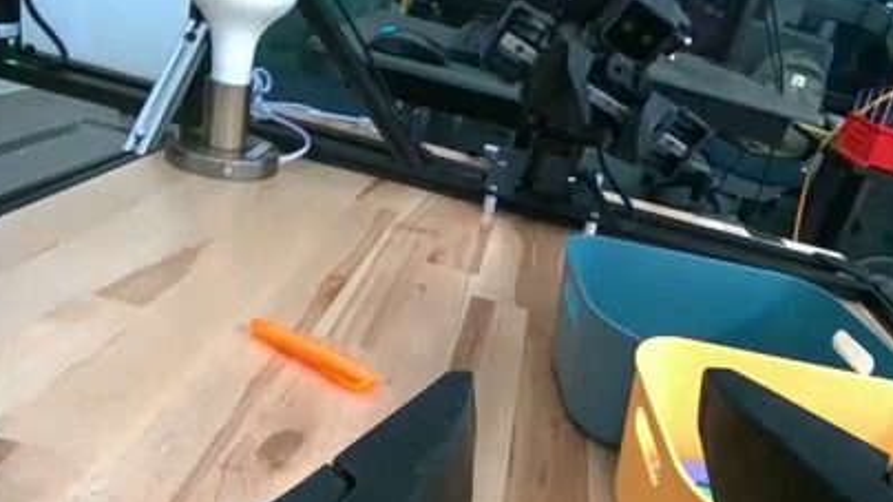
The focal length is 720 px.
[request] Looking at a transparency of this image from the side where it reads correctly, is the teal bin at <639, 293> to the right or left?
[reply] Right.
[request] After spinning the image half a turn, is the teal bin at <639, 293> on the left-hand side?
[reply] Yes.
